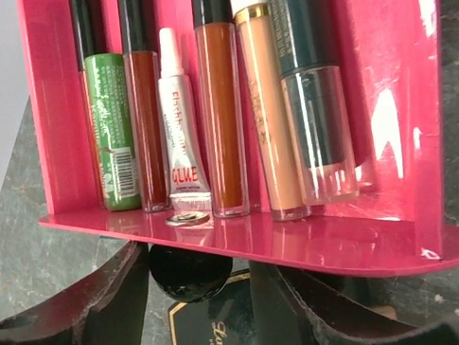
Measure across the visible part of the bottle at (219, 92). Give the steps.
Physical size ≈ 1.3 cm
Edges: (201, 94), (238, 91)
Apparent size = √((238 − 201)² + (94 − 91)²) = 37 px
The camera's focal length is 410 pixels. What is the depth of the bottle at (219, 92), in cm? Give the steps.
Distance from the camera = focal length × physical size / apparent size = 410 × 1.3 / 37 = 14.4 cm
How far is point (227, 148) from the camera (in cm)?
14.4
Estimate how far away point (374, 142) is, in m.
0.113
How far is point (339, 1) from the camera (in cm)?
11.2
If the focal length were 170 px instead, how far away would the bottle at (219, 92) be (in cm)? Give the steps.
Distance from the camera = focal length × physical size / apparent size = 170 × 1.3 / 37 = 6.0 cm
